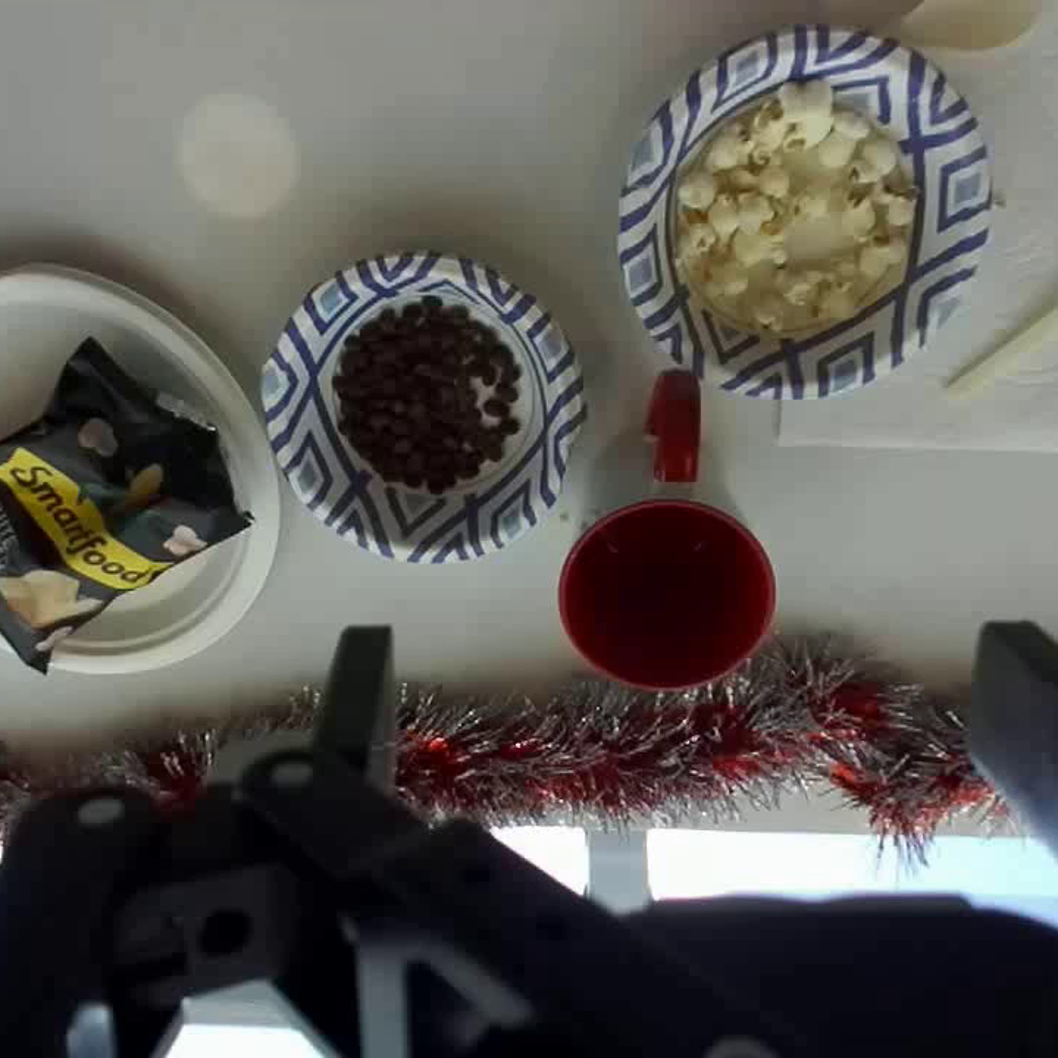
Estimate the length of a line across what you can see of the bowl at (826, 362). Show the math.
Physical span ≈ 15.0 cm
Edges: (619, 212), (989, 212)
Span in pixels = 989 − 619 = 370 px
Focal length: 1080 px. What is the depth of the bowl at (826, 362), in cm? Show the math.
Distance from the camera = focal length × physical span / span in pixels = 1080 × 15.0 / 370 = 43.8 cm
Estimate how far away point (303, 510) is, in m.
0.566
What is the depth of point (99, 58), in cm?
48.6
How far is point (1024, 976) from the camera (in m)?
0.088
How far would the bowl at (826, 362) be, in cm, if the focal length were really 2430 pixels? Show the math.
Distance from the camera = focal length × physical span / span in pixels = 2430 × 15.0 / 370 = 98.5 cm
